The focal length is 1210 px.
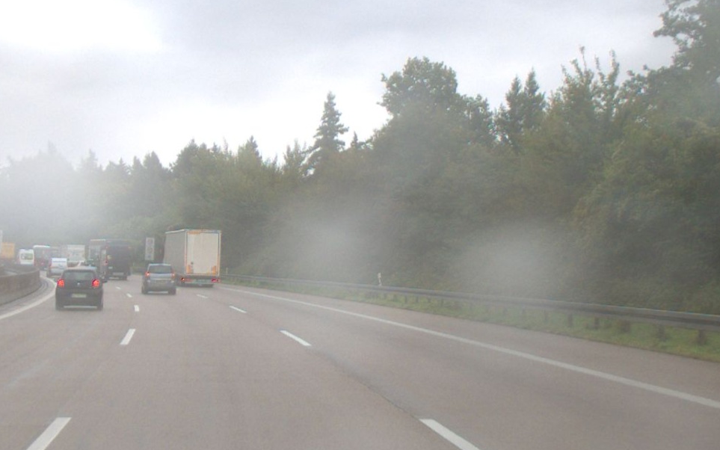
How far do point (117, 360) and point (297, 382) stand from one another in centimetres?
420

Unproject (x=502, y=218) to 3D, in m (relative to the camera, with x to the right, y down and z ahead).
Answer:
(7.41, -0.31, 63.92)

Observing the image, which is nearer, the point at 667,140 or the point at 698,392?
the point at 698,392

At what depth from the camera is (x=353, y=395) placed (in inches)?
590

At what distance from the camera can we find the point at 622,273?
40.6 meters

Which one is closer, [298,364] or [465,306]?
[298,364]

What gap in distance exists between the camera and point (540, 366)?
64.8ft

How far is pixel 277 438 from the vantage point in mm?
11036

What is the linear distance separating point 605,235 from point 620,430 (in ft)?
93.9

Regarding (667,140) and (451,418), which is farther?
(667,140)

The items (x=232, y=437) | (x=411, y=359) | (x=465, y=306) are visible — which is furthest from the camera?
(x=465, y=306)

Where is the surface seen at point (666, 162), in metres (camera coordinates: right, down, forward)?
(9.36, -1.81, 38.04)

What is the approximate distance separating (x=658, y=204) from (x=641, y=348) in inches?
481

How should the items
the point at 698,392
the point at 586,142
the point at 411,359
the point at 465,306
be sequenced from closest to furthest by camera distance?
1. the point at 698,392
2. the point at 411,359
3. the point at 465,306
4. the point at 586,142

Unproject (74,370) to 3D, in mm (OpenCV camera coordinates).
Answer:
(-4286, 2086, 17818)

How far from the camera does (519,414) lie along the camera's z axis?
1312cm

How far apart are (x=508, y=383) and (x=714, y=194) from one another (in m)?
19.4

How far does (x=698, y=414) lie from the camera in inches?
531

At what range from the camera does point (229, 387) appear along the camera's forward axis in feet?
50.7

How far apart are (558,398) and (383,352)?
7701 mm

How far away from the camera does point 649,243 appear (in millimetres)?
38341

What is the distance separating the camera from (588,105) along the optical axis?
52699 mm

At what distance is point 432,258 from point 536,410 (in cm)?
5194
